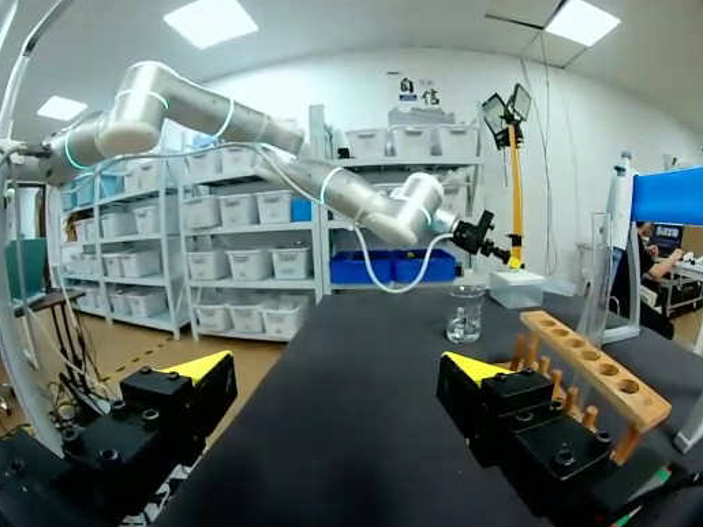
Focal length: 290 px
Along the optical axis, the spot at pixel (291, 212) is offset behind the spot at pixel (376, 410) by 174 cm.
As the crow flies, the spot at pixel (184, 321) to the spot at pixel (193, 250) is 69 cm.
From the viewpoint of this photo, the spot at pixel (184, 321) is 234 cm away.
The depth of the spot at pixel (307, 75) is 229 cm.
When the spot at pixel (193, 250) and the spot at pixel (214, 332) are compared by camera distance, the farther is the spot at pixel (193, 250).
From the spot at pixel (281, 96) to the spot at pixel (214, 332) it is 222 cm.
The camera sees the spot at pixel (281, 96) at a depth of 234 cm.
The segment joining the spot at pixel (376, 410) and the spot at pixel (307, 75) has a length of 281 cm.
